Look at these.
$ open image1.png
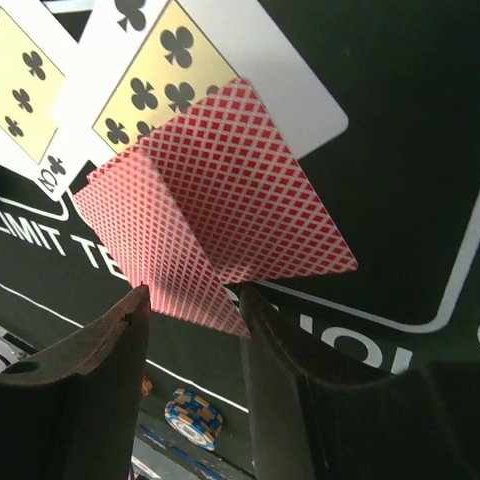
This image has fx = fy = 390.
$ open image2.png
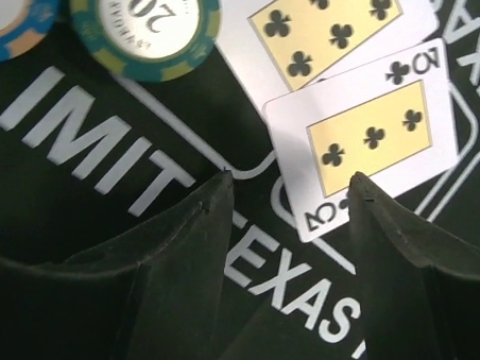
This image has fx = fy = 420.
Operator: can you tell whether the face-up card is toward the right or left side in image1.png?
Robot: left
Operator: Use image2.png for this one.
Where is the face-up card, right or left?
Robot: right
